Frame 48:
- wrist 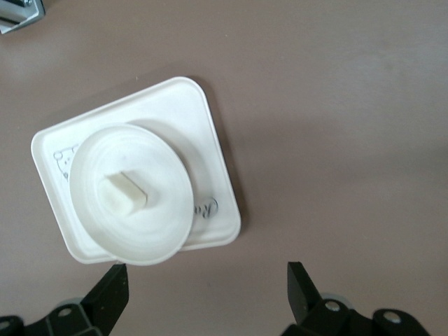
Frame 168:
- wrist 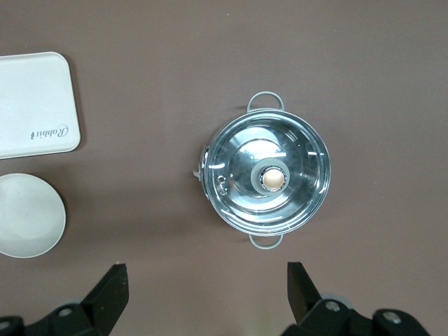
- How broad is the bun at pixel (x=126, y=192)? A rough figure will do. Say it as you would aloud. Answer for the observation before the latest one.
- sixty millimetres
